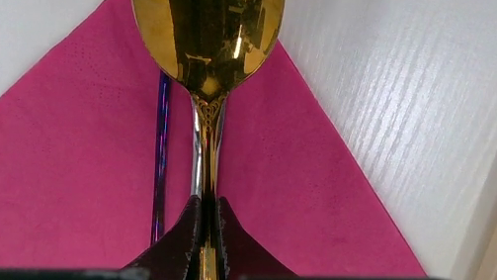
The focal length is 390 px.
Prompt: how much to nudge the hand left or right for the pink napkin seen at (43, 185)
Response: 85 millimeters to the left

Prompt: Still short of the pink napkin after the jaws advance 20 millimeters straight ahead? Return a boolean.
Response: true

